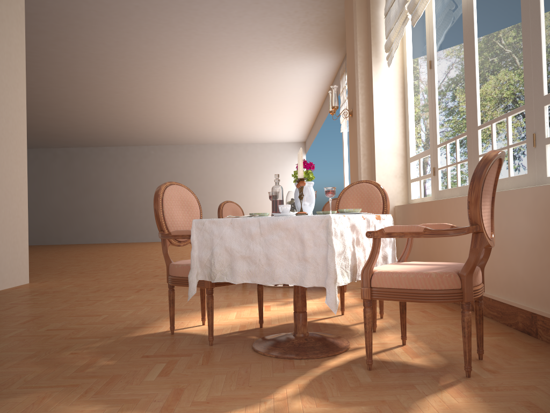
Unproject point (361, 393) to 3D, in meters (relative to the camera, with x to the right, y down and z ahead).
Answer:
(0.33, 0.68, 1.79)

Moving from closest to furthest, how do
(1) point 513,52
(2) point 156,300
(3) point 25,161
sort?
(1) point 513,52 < (2) point 156,300 < (3) point 25,161

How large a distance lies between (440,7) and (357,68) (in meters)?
1.39

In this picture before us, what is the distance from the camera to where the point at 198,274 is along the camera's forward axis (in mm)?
2387

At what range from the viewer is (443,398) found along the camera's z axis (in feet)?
5.62

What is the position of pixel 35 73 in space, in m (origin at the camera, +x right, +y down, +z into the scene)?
(-5.16, -2.98, 10.24)

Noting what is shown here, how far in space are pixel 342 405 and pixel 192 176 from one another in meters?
18.6

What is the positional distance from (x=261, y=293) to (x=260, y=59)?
7739 mm

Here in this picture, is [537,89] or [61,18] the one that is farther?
[61,18]

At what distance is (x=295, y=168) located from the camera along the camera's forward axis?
1990 centimetres

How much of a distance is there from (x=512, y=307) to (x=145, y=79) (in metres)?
9.85

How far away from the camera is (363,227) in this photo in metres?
2.28

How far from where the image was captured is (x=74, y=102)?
41.6 ft

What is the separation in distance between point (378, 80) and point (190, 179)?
50.1 feet

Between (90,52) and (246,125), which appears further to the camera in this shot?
(246,125)

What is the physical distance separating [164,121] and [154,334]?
13241 millimetres

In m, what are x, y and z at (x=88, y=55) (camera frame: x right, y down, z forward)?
(-3.62, -3.05, 9.28)

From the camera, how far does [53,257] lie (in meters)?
10.7

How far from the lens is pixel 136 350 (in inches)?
98.1

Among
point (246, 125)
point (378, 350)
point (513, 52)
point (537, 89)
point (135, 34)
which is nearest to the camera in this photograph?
point (378, 350)

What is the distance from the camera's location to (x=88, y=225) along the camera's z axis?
19.7 m

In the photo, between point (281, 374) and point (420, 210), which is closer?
point (281, 374)

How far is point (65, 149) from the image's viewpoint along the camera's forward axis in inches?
779
